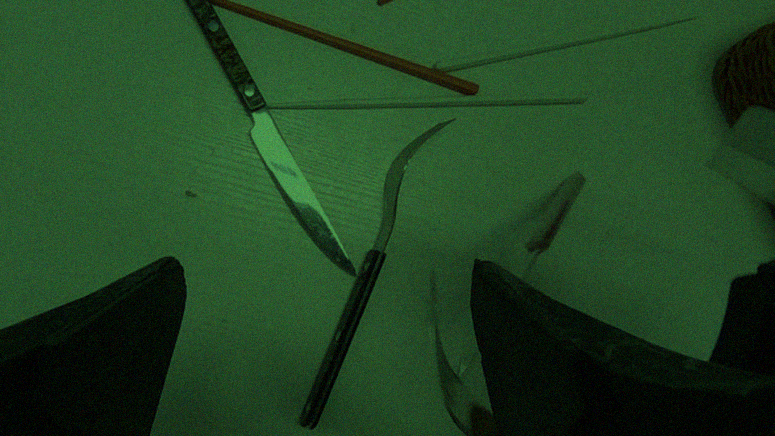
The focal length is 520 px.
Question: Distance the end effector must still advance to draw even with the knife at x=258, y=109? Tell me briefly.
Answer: About 6.8 inches along the axis.

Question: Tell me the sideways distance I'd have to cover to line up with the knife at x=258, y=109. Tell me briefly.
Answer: It comes to 2.0 inches left.

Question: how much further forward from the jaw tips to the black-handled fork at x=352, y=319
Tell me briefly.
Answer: 2.8 inches.

